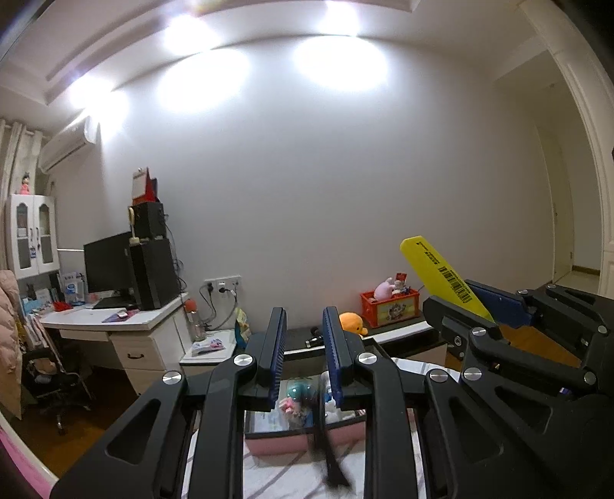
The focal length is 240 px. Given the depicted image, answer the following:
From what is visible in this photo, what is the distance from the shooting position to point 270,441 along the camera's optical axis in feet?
0.861

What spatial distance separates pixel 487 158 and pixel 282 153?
1774 millimetres

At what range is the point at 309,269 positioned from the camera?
4.720 ft

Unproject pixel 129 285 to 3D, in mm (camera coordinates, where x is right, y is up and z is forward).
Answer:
(-1077, -202, 1187)

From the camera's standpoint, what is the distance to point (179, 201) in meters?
1.342

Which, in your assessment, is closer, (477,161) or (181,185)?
(181,185)

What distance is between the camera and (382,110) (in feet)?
4.524

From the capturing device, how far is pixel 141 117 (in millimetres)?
1253

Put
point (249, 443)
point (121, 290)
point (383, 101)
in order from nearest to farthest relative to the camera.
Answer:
1. point (249, 443)
2. point (121, 290)
3. point (383, 101)

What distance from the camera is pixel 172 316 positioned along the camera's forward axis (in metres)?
1.111

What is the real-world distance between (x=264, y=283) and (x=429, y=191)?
129.4cm

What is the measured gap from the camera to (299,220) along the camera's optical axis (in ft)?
4.621

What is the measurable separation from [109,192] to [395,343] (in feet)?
7.051

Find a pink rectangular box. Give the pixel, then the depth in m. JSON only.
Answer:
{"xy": [303, 434], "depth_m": 0.266}

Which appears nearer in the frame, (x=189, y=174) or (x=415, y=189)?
(x=189, y=174)

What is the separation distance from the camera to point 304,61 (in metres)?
1.299

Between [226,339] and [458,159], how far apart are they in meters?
2.086

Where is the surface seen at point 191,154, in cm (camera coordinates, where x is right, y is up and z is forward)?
(-70.7, 63.7, 131.9)
